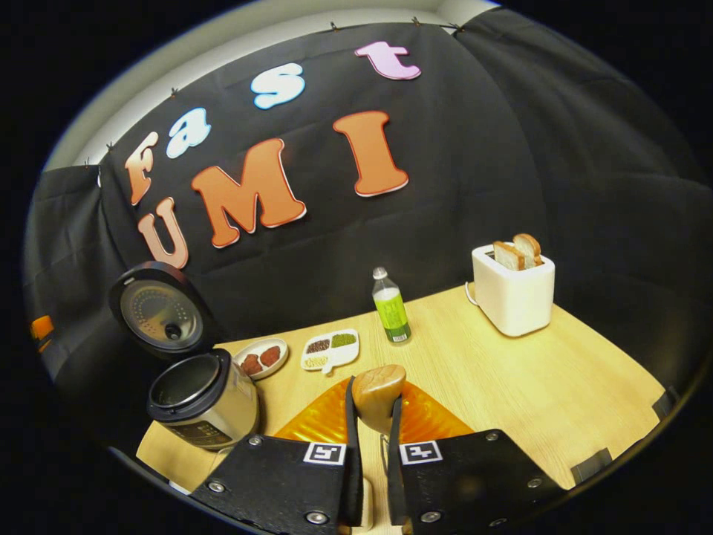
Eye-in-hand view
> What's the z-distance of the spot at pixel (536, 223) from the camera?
Approximately 25.5 inches
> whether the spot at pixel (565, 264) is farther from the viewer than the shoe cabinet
Not in frame
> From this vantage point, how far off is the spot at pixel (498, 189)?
Approximately 24.5 inches
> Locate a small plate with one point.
(261, 359)
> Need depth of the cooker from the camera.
Approximately 10.1 inches
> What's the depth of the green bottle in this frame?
Approximately 19.1 inches
